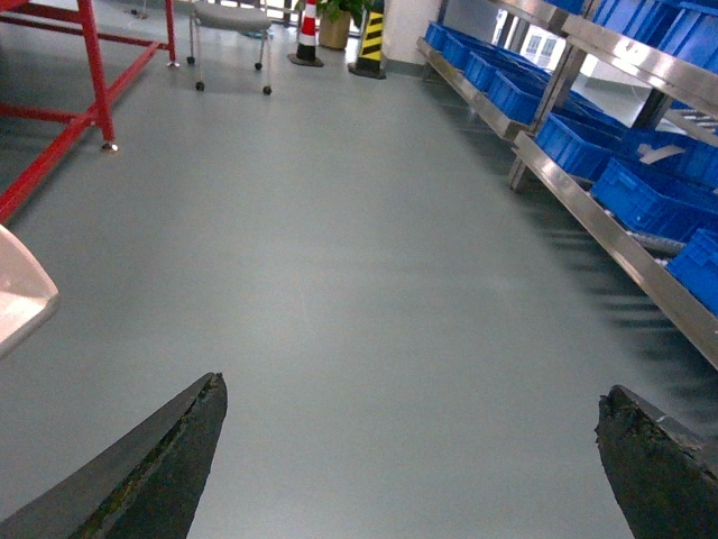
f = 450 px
Query: Side of the tray at pixel (17, 293) with respect to the end effector: left or right?
Result: Left.
Query: How far is the tray at pixel (17, 293) beyond where the jaws currently end, along the gripper axis?
Result: 9.3 centimeters.
